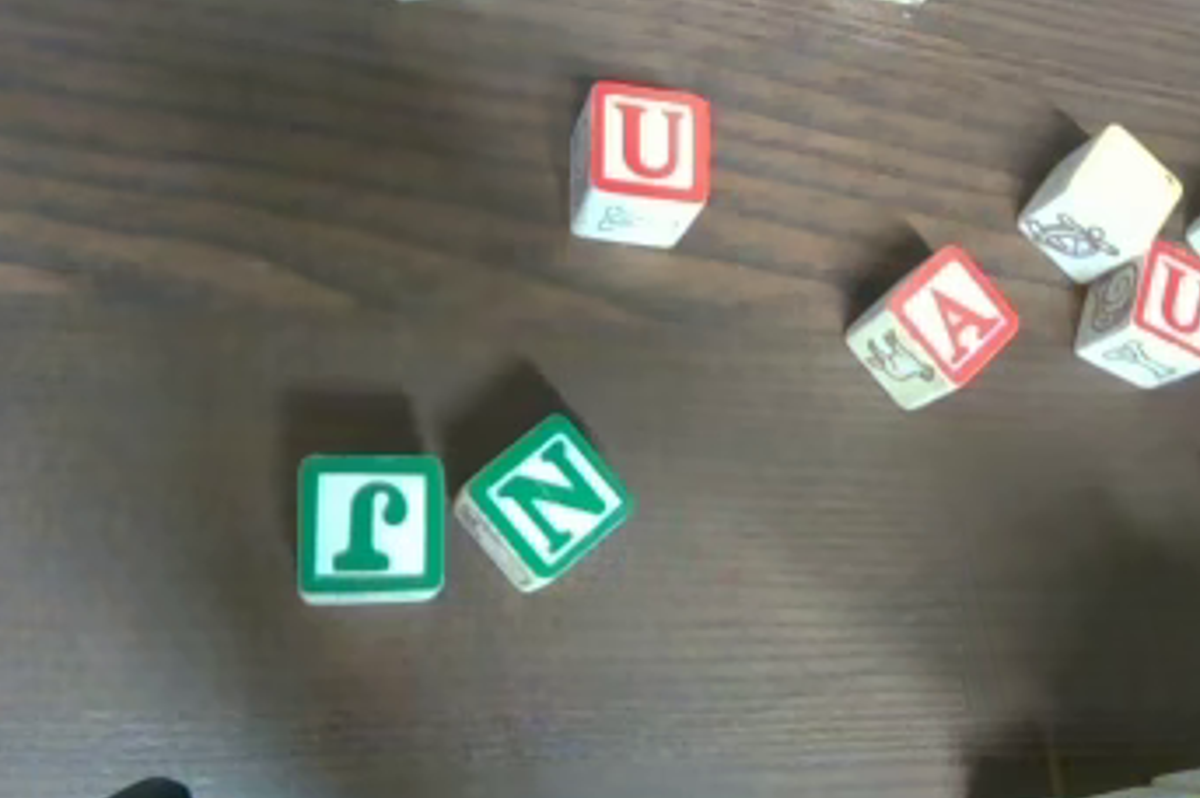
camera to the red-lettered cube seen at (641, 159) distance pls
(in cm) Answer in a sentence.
The camera is separated from the red-lettered cube seen at (641, 159) by 28.6 cm.
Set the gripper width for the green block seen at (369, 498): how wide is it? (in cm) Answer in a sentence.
The green block seen at (369, 498) is roughly 3.0 cm across.
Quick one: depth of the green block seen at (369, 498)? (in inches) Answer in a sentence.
Relative to the camera, the green block seen at (369, 498) sits at a depth of 9.8 in.
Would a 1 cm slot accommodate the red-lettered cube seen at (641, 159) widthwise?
no
